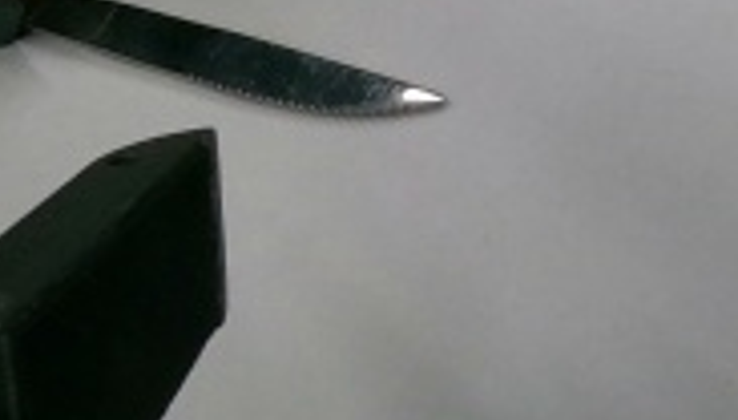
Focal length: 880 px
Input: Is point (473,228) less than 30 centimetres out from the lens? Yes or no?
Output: Yes
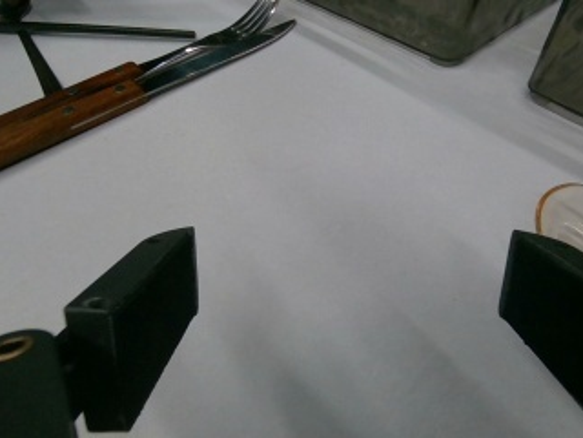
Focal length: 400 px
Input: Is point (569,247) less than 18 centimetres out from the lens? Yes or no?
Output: Yes
